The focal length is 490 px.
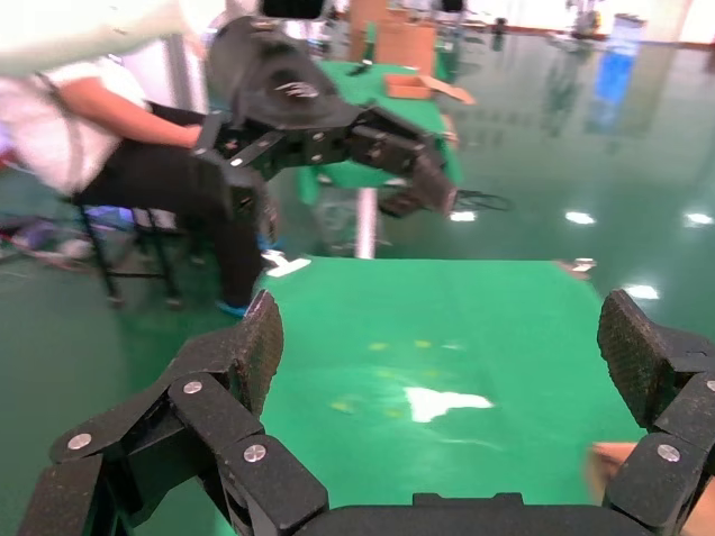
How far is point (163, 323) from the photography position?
1831mm

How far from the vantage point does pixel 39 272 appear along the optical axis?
207.8cm

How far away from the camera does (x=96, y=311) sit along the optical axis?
188.3cm

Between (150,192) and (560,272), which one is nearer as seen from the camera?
(560,272)

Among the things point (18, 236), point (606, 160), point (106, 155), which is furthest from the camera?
point (606, 160)

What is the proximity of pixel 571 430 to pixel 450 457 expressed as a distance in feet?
0.546

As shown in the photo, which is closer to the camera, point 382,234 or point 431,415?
point 431,415

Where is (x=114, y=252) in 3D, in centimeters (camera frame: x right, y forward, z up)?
(-102.1, 218.0, 6.6)

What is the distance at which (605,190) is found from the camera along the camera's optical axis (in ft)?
9.045

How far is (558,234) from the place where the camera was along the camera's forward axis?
236.7cm

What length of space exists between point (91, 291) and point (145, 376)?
55.6 centimetres

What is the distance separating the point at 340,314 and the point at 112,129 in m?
0.829

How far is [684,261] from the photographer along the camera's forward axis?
217.0cm

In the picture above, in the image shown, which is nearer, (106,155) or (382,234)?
(106,155)

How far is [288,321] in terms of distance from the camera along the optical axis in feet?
2.523

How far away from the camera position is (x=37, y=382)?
1608 mm

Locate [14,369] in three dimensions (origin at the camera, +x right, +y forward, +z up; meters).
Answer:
(-1.080, 1.654, -0.321)

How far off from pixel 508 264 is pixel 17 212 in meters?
2.401

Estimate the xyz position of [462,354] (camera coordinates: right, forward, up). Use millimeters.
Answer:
(156, 712, -128)

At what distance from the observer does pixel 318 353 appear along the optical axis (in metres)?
0.714

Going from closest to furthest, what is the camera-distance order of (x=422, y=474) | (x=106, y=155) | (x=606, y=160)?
(x=422, y=474) < (x=106, y=155) < (x=606, y=160)

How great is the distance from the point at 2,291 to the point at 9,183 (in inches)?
37.77

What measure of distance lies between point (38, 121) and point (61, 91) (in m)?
0.106
